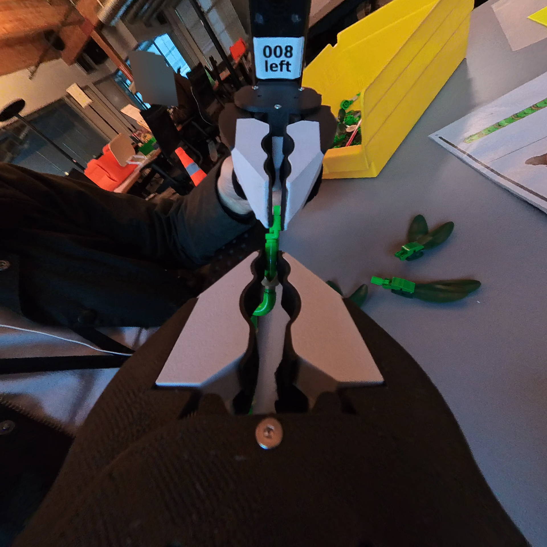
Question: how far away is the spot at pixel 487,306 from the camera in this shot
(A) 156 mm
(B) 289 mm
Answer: (A) 156 mm

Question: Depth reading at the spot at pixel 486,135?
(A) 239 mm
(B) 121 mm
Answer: (A) 239 mm

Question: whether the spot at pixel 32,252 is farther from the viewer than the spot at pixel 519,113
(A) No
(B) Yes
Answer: (B) Yes

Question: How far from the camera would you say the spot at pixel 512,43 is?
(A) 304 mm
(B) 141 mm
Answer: (A) 304 mm

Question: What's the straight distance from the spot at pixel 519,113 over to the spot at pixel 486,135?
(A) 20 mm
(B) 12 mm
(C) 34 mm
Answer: (C) 34 mm

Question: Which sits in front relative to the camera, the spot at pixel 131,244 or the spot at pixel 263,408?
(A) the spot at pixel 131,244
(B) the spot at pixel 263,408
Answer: (B) the spot at pixel 263,408

